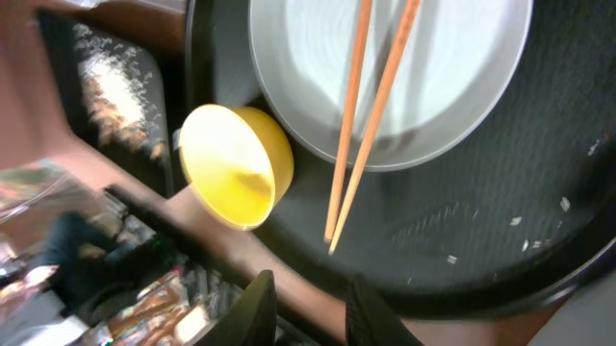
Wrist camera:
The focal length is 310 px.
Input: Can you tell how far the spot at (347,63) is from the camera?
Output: The depth at the spot at (347,63) is 9.3 inches.
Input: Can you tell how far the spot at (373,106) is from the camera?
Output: The depth at the spot at (373,106) is 8.5 inches.
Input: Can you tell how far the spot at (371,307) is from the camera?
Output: The depth at the spot at (371,307) is 2.8 inches.
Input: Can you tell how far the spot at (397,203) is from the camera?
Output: The depth at the spot at (397,203) is 10.1 inches.
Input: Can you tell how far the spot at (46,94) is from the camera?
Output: The depth at the spot at (46,94) is 24.0 inches.
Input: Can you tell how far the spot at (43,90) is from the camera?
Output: The depth at the spot at (43,90) is 24.1 inches.
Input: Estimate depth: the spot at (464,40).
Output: From where the picture was taken, the spot at (464,40) is about 7.4 inches away.
